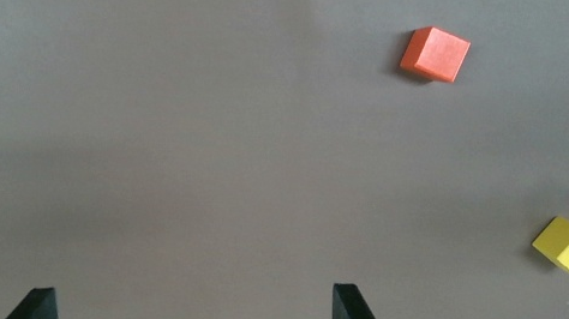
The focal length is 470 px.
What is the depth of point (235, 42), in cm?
56.4
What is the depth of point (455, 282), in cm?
60.5
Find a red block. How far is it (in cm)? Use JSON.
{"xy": [435, 53], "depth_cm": 52.3}
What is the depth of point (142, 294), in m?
0.60
